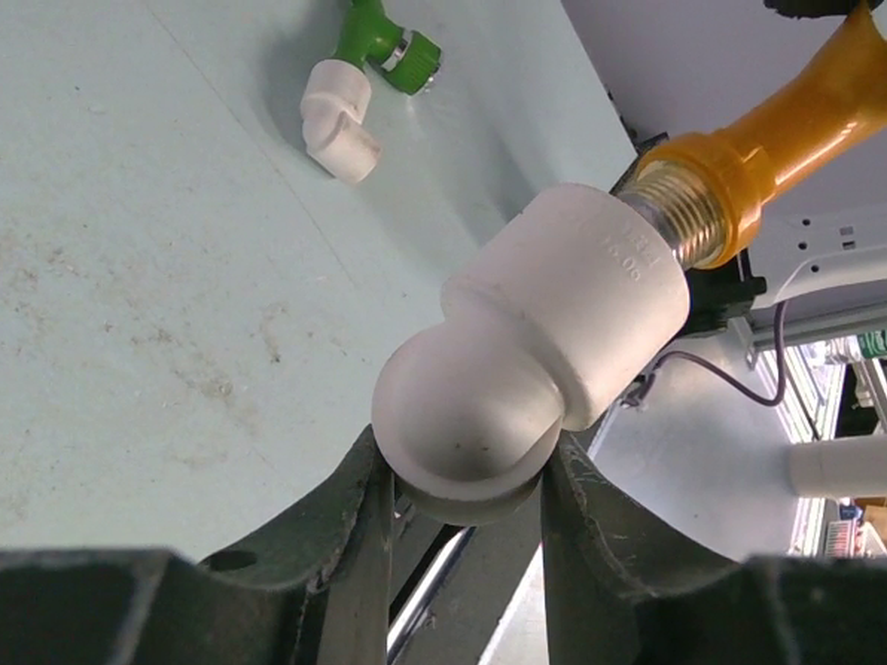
Q1. Suppose the green faucet and the white elbow fitting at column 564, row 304 switched positions. On which side of the white elbow fitting would the green faucet then be, right or left?
A1. right

Q2. Working right-to-left across the frame, which of the green faucet and the white elbow fitting gets handled last, the white elbow fitting or the green faucet?
A2. the green faucet

Q3. Flicking between left and right images of a stereo camera here, which would appear to jump less: the white elbow fitting or the green faucet?
A3. the green faucet

Q4. Suppose a radar at the camera lens pinged once. Would the echo off the white elbow fitting arrive after the echo off the green faucet?
A4. no

